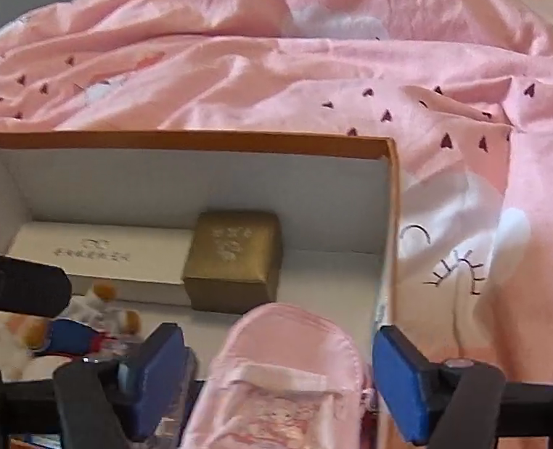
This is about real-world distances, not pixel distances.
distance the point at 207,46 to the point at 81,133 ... 28cm
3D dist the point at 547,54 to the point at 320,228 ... 35cm
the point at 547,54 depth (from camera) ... 52cm
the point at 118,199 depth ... 40cm
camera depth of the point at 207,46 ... 59cm
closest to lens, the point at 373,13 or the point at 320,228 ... the point at 320,228
